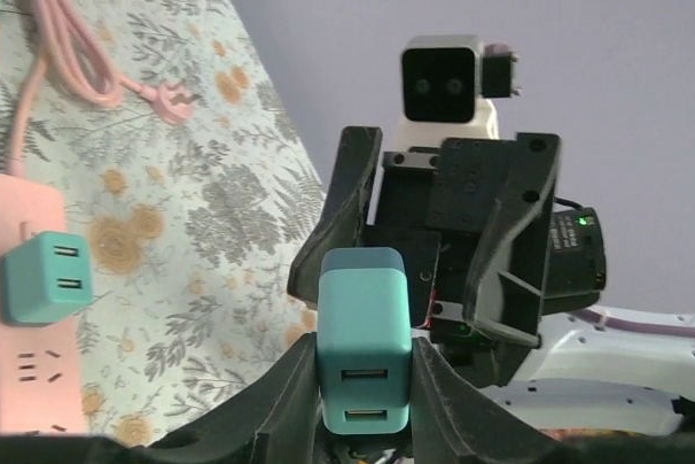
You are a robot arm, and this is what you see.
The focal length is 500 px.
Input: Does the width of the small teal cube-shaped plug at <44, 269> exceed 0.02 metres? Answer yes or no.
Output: yes
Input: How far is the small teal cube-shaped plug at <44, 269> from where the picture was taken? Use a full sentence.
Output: The photo places the small teal cube-shaped plug at <44, 269> at a depth of 0.246 metres.
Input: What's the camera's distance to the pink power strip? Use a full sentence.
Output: The distance from the camera to the pink power strip is 0.268 metres.
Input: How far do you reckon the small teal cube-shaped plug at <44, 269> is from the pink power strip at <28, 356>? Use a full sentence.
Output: A string stretched from the small teal cube-shaped plug at <44, 269> to the pink power strip at <28, 356> would measure 0.057 metres.
